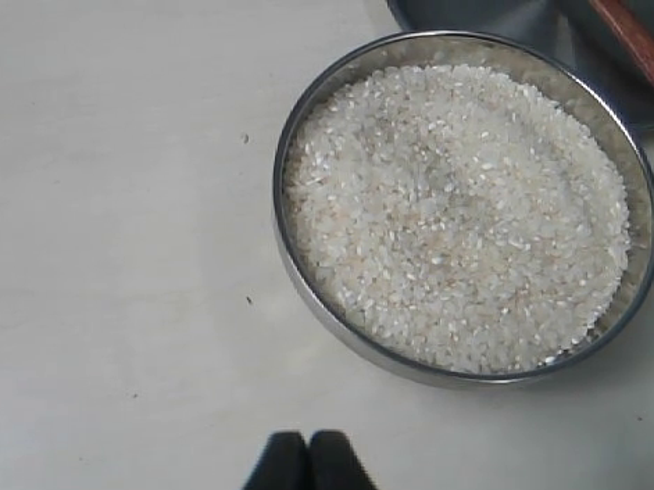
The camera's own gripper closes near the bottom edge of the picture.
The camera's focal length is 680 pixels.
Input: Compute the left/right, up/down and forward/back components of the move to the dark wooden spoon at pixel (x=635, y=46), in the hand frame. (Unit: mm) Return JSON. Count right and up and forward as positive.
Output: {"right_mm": 161, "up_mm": 70, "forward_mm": 255}
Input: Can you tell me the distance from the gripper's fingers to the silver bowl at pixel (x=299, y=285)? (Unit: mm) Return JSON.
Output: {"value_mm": 117}
